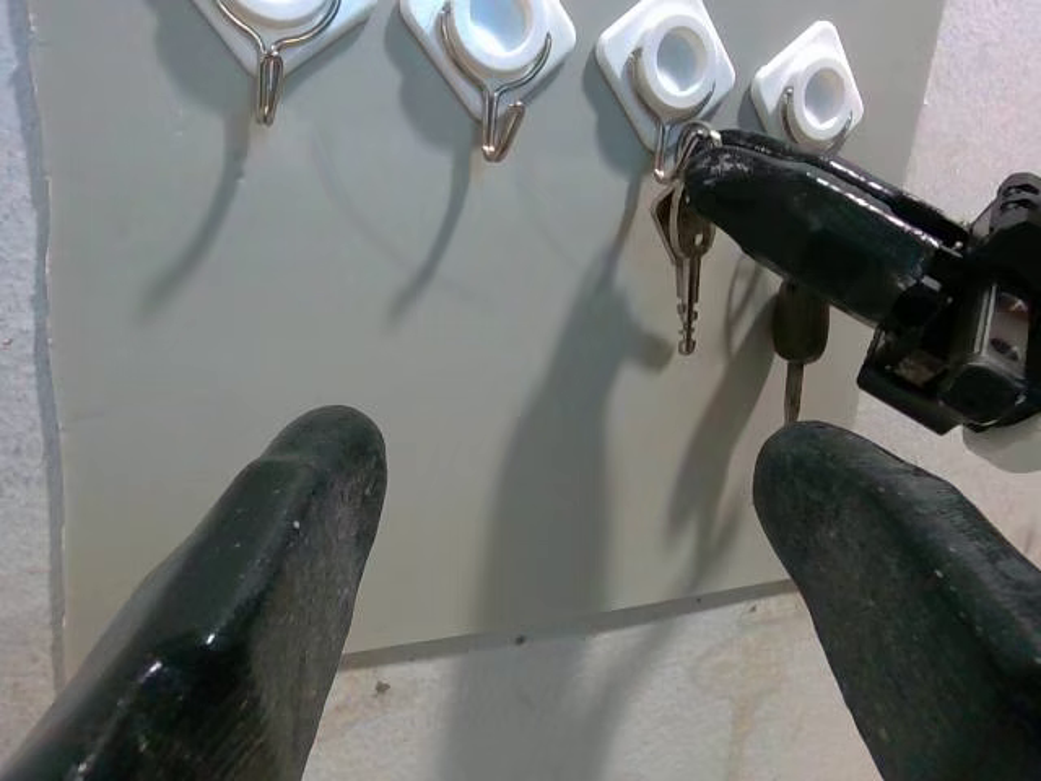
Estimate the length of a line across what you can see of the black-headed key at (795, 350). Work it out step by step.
Physical size ≈ 1.7 cm
Opposite edges: (775, 350), (823, 350)
Apparent size = 823 - 775 = 48 px
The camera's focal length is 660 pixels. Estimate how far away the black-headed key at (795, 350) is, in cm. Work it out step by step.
Depth = focal length × physical size / apparent size = 660 × 1.7 / 48 = 23.4 cm
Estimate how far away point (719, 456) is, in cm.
26.4
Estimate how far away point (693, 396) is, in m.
0.251
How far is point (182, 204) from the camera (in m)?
0.169
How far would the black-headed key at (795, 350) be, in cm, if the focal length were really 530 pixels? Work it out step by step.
Depth = focal length × physical size / apparent size = 530 × 1.7 / 48 = 18.8 cm
